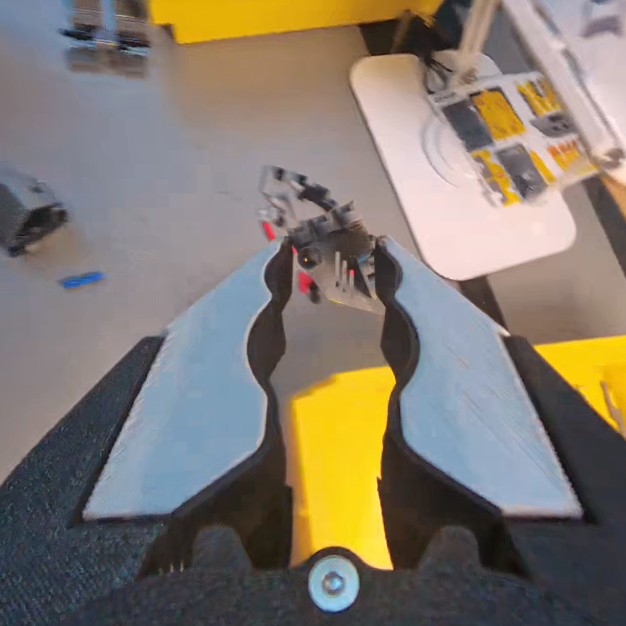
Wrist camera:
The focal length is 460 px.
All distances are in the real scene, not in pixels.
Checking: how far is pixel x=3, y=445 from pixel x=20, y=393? Approx. 3.0 cm
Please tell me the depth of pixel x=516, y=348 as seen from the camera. Approx. 9.0 cm
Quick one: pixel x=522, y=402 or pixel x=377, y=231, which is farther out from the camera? Pixel x=377, y=231
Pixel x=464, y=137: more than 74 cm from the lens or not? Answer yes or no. No
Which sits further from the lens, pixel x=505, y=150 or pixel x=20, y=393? Pixel x=505, y=150
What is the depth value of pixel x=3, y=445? Approx. 28.8 cm
